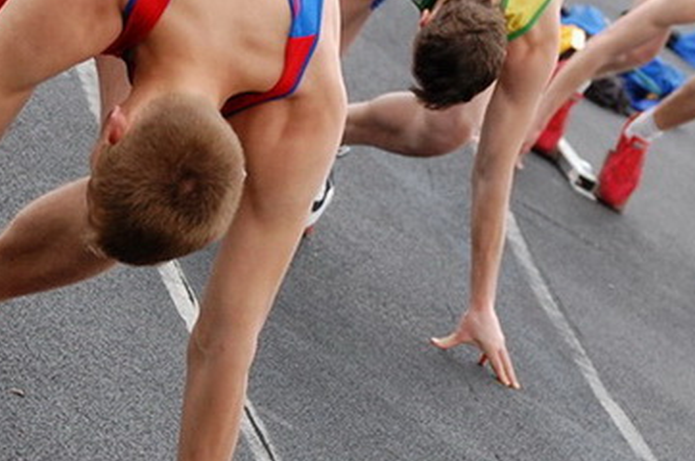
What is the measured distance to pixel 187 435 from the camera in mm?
4342

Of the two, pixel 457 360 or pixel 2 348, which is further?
pixel 457 360

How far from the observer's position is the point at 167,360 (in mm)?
6060

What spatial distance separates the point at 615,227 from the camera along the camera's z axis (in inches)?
381

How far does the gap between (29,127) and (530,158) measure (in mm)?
3539

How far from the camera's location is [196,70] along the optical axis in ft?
13.1

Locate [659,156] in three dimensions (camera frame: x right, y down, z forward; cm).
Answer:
(187, -44, 1140)

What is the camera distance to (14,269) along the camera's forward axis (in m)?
4.66

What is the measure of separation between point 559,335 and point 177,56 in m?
4.33

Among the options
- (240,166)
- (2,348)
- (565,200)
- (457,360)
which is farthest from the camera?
(565,200)

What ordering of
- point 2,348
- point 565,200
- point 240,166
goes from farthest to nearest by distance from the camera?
point 565,200 > point 2,348 > point 240,166

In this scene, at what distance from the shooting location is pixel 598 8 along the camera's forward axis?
13.2m

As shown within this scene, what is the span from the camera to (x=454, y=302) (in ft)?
25.4

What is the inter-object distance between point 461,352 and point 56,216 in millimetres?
3160

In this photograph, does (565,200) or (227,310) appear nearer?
(227,310)

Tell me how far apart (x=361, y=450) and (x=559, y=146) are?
4.20 meters

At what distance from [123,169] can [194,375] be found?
2.54 feet

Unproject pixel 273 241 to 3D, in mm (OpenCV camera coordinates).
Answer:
(-164, 24, 4248)

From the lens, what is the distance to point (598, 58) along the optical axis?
9.11m

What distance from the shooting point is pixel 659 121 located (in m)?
9.74

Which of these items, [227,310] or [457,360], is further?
[457,360]

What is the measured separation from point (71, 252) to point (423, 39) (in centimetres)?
180

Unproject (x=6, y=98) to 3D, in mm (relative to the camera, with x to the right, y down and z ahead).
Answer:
(-700, -270, 3946)
